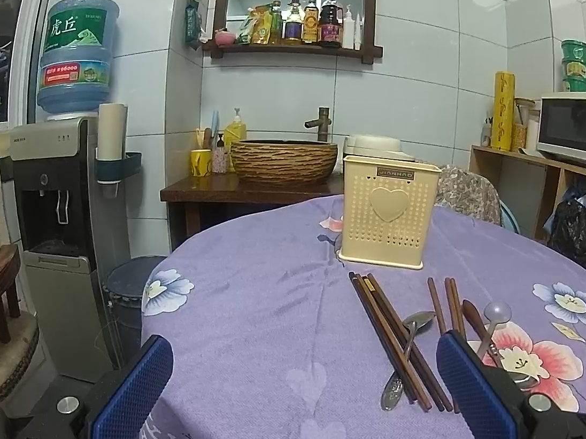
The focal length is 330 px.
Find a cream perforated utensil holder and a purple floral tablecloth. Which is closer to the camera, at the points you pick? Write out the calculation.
Cream perforated utensil holder: at (388, 219), depth ≈ 46.4 cm
Purple floral tablecloth: at (262, 326), depth ≈ 32.7 cm
Compare the depths: 32.7 < 46.4
Closer to the camera: purple floral tablecloth
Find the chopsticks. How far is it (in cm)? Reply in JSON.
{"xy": [390, 343], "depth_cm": 30.1}
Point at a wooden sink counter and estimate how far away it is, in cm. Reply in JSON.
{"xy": [250, 190], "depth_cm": 99.9}
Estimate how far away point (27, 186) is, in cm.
72.9
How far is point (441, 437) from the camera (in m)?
0.196
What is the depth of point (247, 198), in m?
0.993
